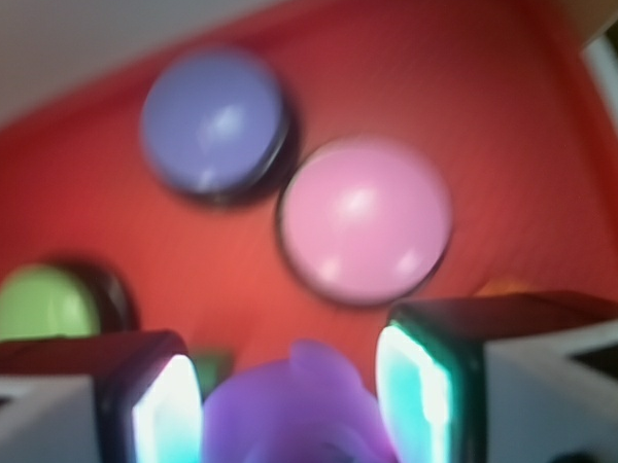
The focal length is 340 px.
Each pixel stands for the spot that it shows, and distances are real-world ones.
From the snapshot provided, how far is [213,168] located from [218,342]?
0.099 metres

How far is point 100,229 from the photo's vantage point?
0.203 m

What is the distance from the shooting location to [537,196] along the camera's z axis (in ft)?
0.612

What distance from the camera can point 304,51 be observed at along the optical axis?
203 mm

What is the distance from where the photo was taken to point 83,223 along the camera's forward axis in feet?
0.671

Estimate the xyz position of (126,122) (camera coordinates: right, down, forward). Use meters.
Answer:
(-0.117, -0.070, 0.208)

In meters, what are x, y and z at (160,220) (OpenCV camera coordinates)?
(-0.090, -0.007, 0.201)

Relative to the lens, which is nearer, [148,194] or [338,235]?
[338,235]

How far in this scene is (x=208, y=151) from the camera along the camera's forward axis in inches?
6.62

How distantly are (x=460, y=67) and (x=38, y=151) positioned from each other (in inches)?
10.85

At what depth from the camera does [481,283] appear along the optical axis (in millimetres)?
184

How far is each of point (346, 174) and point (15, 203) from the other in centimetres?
22.4

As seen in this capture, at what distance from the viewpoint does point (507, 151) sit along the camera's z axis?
19.0 centimetres

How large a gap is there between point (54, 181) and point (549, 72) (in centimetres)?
31.4

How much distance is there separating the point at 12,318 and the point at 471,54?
11.88 inches

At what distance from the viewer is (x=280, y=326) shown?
19.0cm

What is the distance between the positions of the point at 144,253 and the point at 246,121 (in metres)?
0.101

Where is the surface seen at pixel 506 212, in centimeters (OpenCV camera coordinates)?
(10.8, -1.0, 18.7)

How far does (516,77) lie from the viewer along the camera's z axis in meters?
0.192
